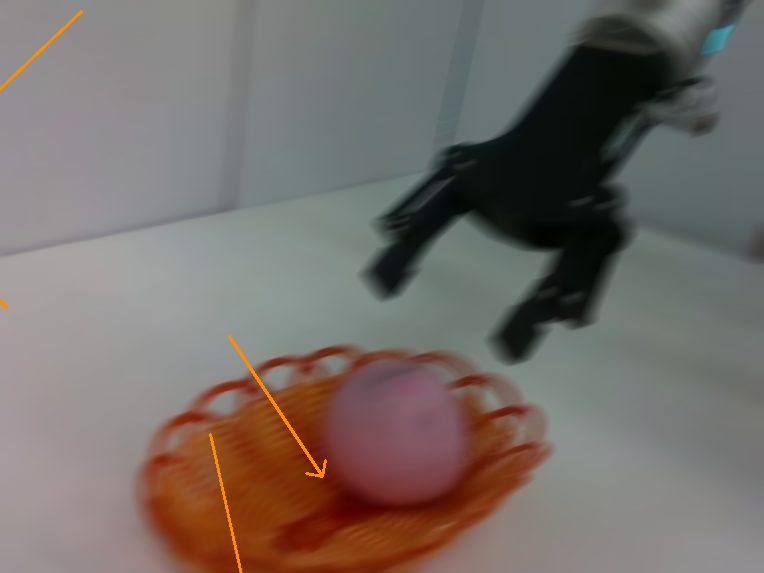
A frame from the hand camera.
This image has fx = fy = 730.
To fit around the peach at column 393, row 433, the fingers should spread 6 centimeters.
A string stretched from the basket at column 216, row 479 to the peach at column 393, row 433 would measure 7 centimeters.
